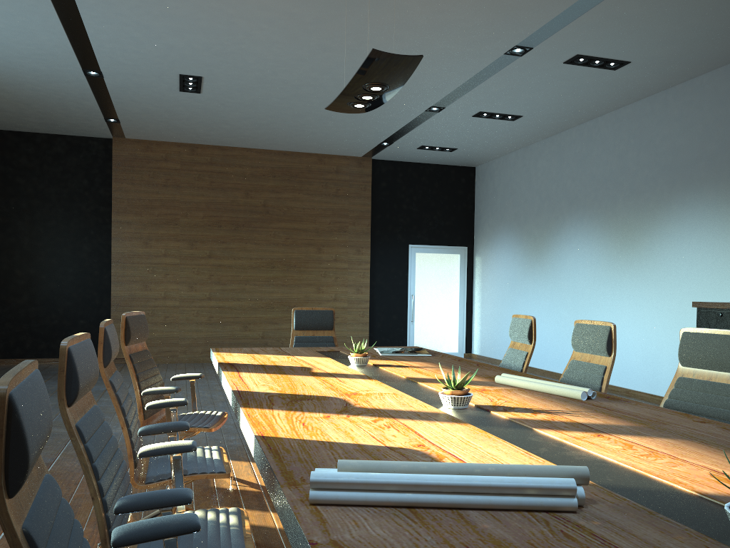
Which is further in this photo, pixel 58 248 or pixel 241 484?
pixel 58 248

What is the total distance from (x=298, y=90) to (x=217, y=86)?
0.97m

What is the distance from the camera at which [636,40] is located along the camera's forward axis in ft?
19.8

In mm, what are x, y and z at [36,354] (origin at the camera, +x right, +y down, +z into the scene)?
(-5283, 821, 10163)

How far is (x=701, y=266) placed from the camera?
692 cm

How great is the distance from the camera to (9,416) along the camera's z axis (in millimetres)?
1083

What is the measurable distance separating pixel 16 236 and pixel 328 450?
9.88 m

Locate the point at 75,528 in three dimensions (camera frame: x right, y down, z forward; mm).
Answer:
(-649, 504, 1414)

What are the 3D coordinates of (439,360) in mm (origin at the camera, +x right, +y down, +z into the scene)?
(528, 407, 4474)

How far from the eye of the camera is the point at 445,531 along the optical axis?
1287 mm

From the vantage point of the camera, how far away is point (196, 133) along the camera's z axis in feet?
32.7

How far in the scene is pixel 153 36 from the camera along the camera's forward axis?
20.1 feet

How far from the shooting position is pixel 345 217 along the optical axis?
11438 millimetres

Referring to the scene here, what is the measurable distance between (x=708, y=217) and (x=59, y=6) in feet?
22.1

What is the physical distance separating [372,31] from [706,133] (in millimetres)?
3825

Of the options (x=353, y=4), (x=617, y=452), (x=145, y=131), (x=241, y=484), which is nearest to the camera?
(x=617, y=452)

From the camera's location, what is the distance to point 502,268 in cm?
1117

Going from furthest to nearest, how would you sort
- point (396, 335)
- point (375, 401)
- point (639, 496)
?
point (396, 335), point (375, 401), point (639, 496)

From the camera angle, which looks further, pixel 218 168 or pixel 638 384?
pixel 218 168

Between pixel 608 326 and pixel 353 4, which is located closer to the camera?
pixel 608 326

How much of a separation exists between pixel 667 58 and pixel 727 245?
2030 millimetres

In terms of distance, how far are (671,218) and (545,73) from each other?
224 cm

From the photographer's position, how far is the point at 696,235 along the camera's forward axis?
699 cm
